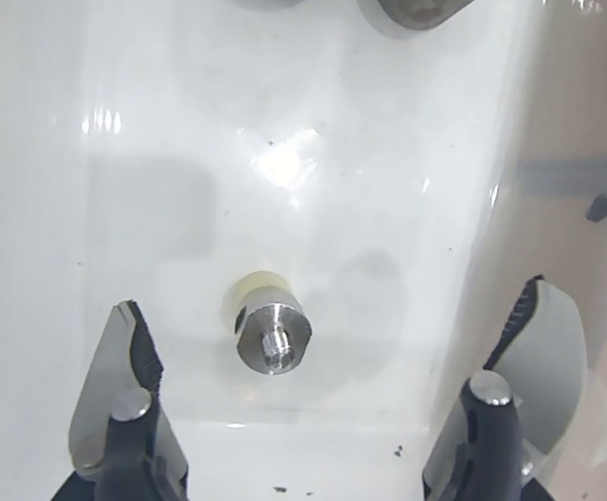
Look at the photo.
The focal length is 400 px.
Q1. Report the depth value at the spot at pixel (x=519, y=272).
A1. 0.162 metres.

Q2. Give the depth of the spot at pixel (x=121, y=74) relative to the camera.
A2. 0.149 metres.

Q3. The spot at pixel (x=478, y=21) is how far from the camera?
A3. 0.167 metres.

Q4. Which object lies further away from the lens, the spot at pixel (x=102, y=211) or the spot at pixel (x=495, y=183)?
A4. The spot at pixel (x=495, y=183).

Q5. What distance separates the spot at pixel (x=348, y=409) from the camera?
A5. 0.189 metres.

Q6. How far is the spot at pixel (x=64, y=466) from where the picture was taken?
A6. 0.171 metres.

